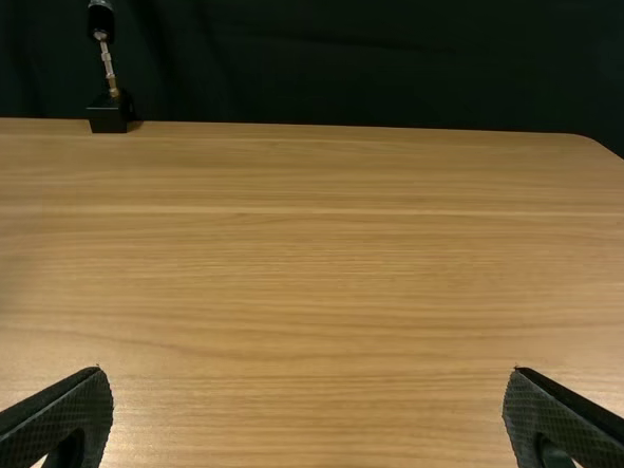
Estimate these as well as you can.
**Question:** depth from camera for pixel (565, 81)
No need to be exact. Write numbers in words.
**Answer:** Six hundred sixty-one millimetres.

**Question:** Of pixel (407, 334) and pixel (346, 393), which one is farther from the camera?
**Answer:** Pixel (407, 334).

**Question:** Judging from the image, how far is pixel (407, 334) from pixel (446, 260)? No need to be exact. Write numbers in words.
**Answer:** One hundred one millimetres.

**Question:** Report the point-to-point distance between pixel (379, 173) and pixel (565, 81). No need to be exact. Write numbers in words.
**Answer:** Four hundred seven millimetres.

